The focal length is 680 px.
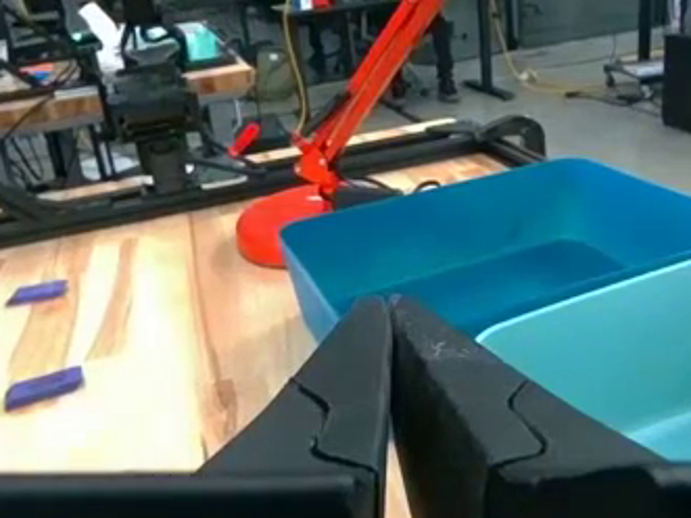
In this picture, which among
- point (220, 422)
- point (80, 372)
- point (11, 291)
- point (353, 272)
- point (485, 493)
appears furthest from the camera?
point (11, 291)

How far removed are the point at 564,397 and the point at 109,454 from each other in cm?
24.6

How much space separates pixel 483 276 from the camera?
52.8cm

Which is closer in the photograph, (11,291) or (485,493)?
(485,493)

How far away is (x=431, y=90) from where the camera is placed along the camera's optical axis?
16.217 feet

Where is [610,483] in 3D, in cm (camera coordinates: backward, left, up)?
(-4.5, -1.7, -1.4)

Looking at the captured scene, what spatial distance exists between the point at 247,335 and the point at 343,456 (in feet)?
1.41

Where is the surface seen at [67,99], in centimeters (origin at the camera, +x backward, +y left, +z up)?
(-163.6, 68.0, 39.1)

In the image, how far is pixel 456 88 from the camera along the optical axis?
4.94m

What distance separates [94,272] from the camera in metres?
0.62

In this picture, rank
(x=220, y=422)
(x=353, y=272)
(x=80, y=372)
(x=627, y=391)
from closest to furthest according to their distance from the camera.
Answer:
(x=627, y=391)
(x=220, y=422)
(x=80, y=372)
(x=353, y=272)

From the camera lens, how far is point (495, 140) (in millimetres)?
789

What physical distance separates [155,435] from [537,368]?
0.22m

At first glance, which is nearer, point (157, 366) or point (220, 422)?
point (220, 422)

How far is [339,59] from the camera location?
4694 millimetres

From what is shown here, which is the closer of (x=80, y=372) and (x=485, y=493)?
(x=485, y=493)

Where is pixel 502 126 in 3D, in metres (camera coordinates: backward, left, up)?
(-0.800, -0.184, 0.156)

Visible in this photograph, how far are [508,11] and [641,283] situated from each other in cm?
489.8

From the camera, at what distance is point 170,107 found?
69.3 centimetres

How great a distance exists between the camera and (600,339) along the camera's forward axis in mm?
326

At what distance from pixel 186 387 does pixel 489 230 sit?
0.26m

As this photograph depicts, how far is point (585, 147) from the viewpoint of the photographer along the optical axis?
3406mm

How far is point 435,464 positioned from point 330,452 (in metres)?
0.02
